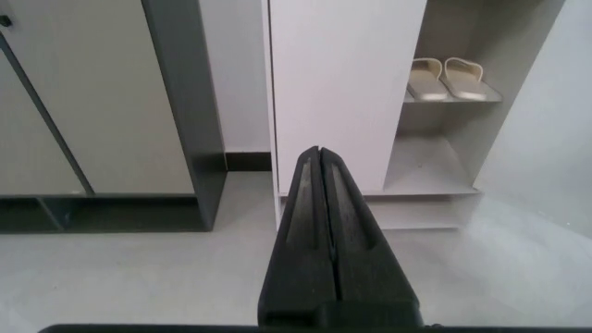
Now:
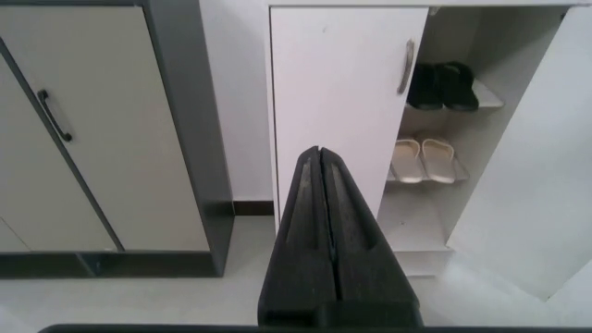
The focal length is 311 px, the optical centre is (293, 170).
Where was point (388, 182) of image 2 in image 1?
[400, 127]
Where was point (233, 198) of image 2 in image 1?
[225, 149]
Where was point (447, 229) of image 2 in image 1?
[472, 171]
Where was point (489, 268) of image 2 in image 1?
[526, 209]
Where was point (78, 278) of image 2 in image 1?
[44, 234]
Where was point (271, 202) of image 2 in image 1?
[268, 154]
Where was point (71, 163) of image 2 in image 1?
[16, 63]
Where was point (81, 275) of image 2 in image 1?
[47, 228]
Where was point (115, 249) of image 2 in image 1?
[83, 192]
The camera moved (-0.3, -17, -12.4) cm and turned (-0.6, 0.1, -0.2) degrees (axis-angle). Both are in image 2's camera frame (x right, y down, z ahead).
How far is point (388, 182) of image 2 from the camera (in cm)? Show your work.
Match in image 1: (400, 127)
Lens distortion: small
Corrected for the turn = (400, 127) rotated by (0.6, -0.1, 0.2) degrees = (400, 124)
Parallax in y = 124 − 182 = -58 px
Pixels from centre = 124 − 170 = -46 px
Depth = (focal length × move down − pixels from centre × move ahead) ÷ parallax = (311 × (-17) − (-46) × (-12.4)) ÷ (-58) = (-5287 − 570.4) ÷ (-58) = -5857.4 ÷ (-58) = 101.0 cm
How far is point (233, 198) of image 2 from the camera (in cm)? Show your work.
Match in image 1: (225, 149)
Lens distortion: small
Corrected for the turn = (225, 149) rotated by (0.6, -0.1, 0.2) degrees = (224, 145)
Parallax in y = 145 − 198 = -53 px
Pixels from centre = 145 − 170 = -25 px
Depth = (focal length × move down − pixels from centre × move ahead) ÷ parallax = (311 × (-17) − (-25) × (-12.4)) ÷ (-53) = (-5287 − 310) ÷ (-53) = -5597 ÷ (-53) = 105.6 cm
